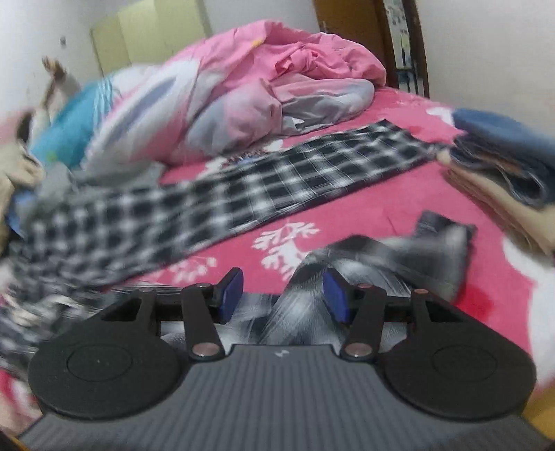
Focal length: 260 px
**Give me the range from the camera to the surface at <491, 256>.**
186 mm

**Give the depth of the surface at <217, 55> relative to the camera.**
643 mm

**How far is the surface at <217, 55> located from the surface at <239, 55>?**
74 mm

